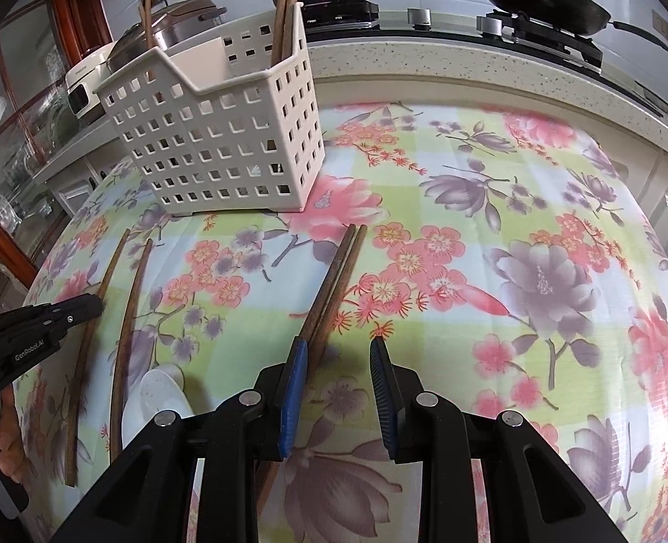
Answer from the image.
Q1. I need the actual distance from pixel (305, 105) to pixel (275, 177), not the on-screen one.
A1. 0.060 meters

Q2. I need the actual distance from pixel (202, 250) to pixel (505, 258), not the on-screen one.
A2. 0.214 meters

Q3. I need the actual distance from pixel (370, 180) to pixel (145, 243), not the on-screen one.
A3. 0.213 meters

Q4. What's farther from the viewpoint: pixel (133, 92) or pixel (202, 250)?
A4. Pixel (202, 250)

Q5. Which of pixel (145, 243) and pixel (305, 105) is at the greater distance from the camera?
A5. Pixel (145, 243)

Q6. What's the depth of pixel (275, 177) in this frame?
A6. 0.180 meters

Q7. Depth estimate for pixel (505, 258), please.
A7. 0.157 meters

